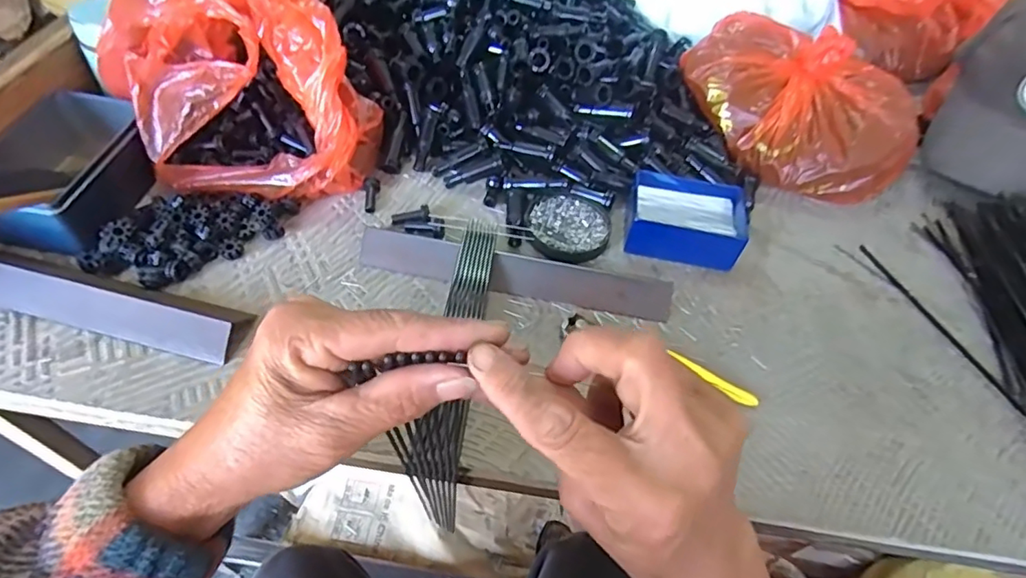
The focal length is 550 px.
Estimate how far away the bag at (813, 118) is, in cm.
62.9
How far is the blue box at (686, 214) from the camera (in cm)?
55.6
